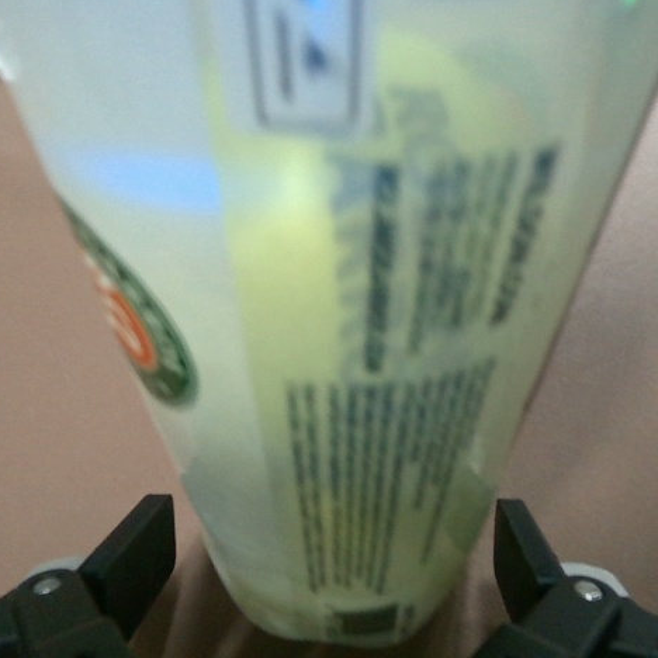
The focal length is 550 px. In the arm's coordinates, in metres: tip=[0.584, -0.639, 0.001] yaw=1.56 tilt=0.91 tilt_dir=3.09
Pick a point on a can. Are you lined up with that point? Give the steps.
Can: at (367, 307)
Going straight down, the gripper lands at: (335, 533)
Offset right in the image ~ 0.006 m
Offset up in the image ~ -0.030 m, ignoring height (the point only appears above the landing spot because of the viewpoint)
Image right, in the arm's axes = (cos(yaw), sin(yaw)) = (cos(1.56), sin(1.56)) = (0.011, 1.000)
Image up, in the arm's axes = (-sin(yaw), cos(yaw)) = (-1.000, 0.011)
Move = offset right * image right + offset up * image up = 0.006 * (0.011, 1.000) + (-0.030) * (-1.000, 0.011) = (0.030, 0.006) m
Goal = tip + move = (0.584, -0.639) + (0.030, 0.006) = (0.614, -0.633) m
Length of the move = sqrt(0.030**2 + 0.006**2) = 0.031 m
Lined up (within 0.02 m)? 0.031 >= 0.02, so no
